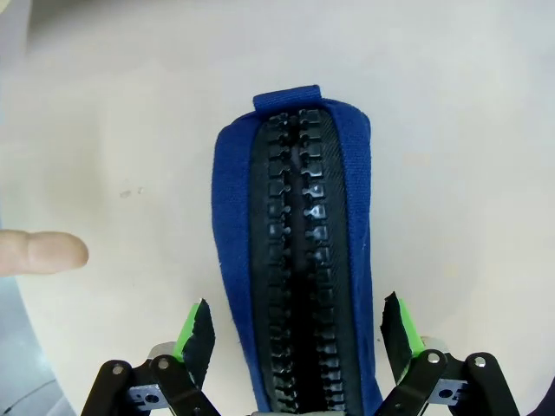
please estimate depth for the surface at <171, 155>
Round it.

Roughly 21 cm.

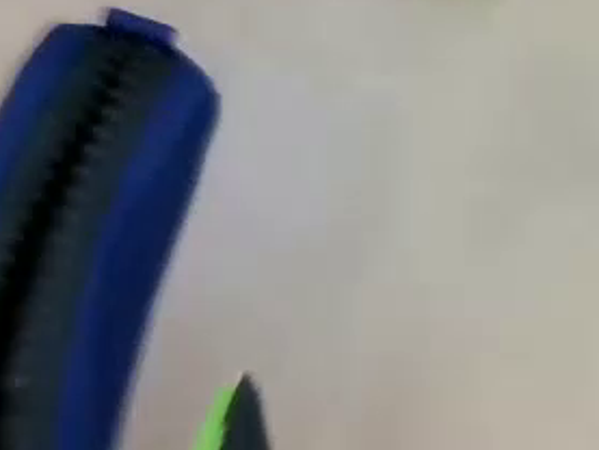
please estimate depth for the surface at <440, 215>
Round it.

Roughly 39 cm.

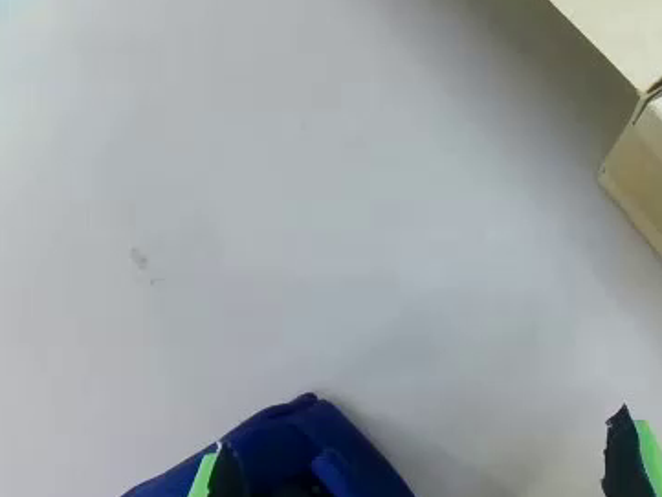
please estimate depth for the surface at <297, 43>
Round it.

Roughly 27 cm.

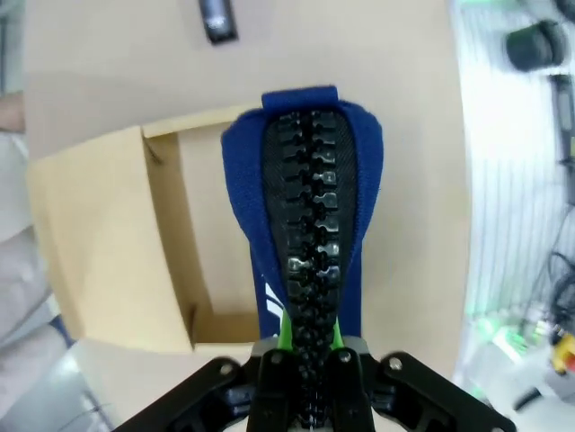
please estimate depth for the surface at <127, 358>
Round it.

Roughly 44 cm.

